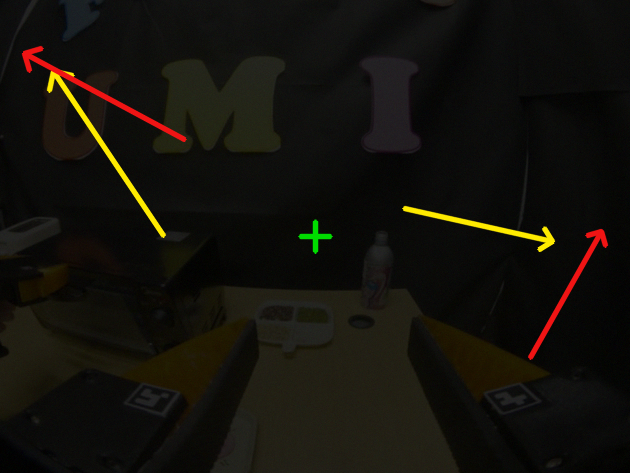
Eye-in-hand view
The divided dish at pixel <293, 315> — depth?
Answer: around 24.2 inches
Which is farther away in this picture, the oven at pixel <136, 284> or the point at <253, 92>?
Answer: the point at <253, 92>
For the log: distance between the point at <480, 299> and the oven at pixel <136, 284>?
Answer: around 37.1 inches
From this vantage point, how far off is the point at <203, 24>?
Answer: around 24.5 inches
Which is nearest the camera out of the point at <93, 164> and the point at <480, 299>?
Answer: the point at <93, 164>
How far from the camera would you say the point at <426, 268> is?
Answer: around 32.6 inches
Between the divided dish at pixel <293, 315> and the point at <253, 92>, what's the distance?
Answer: around 23.8 inches
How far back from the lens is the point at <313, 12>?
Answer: around 24.9 inches
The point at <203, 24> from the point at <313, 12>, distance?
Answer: around 12.6 inches
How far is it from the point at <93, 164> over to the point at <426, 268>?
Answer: around 39.5 inches
